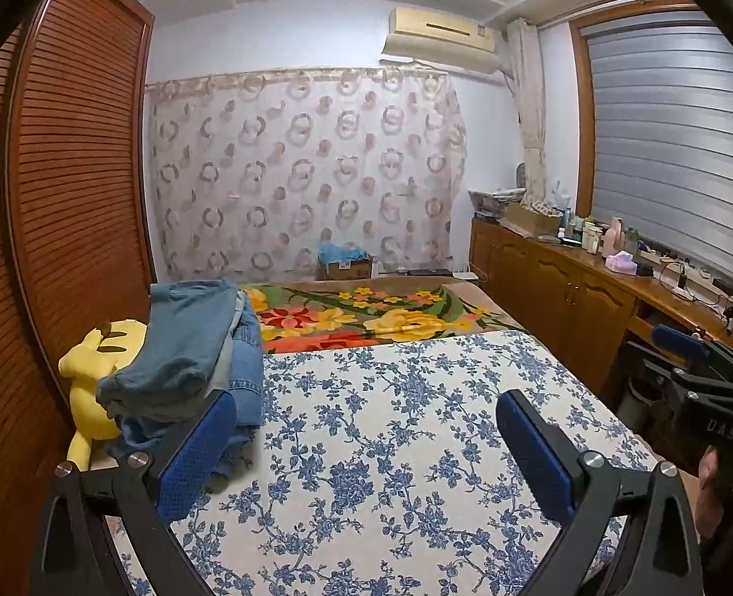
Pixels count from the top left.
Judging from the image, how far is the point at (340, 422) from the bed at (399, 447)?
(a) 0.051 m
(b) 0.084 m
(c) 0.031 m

b

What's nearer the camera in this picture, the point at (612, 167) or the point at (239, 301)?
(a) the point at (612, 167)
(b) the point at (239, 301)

b

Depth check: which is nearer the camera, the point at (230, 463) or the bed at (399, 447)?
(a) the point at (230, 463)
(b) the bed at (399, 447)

a

